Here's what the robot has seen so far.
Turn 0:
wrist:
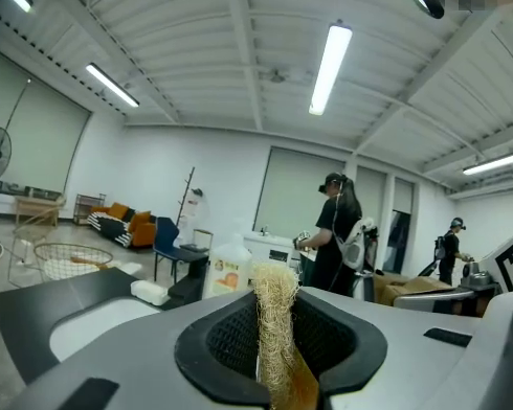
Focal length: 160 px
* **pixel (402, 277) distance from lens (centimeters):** 189
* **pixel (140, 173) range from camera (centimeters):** 330
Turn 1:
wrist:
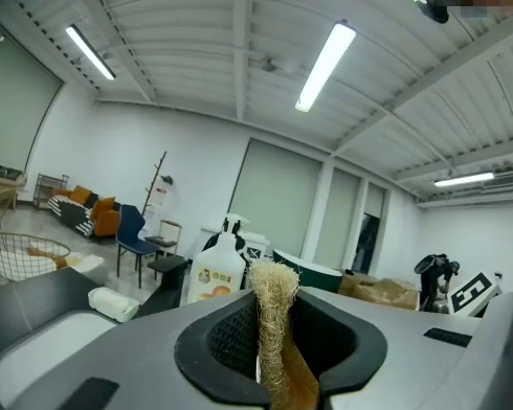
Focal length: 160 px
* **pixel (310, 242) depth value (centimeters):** 292
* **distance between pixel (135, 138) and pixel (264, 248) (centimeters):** 328
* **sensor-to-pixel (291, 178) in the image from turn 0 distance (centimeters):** 309
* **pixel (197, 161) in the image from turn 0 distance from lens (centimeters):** 321
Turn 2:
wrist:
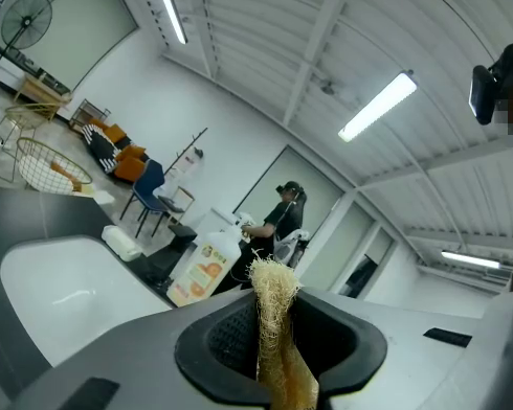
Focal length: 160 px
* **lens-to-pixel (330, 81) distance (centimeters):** 131
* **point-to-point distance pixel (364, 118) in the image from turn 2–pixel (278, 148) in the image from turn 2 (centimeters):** 186
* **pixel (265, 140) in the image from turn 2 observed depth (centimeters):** 306
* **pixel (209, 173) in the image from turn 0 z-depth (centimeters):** 315
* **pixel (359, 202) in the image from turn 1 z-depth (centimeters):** 306
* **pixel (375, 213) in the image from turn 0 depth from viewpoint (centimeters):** 277
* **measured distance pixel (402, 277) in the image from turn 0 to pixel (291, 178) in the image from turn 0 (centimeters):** 277
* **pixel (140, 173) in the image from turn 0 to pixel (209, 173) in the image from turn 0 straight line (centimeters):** 176
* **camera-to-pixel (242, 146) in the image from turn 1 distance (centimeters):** 300
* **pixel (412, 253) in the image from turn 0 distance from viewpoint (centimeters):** 236
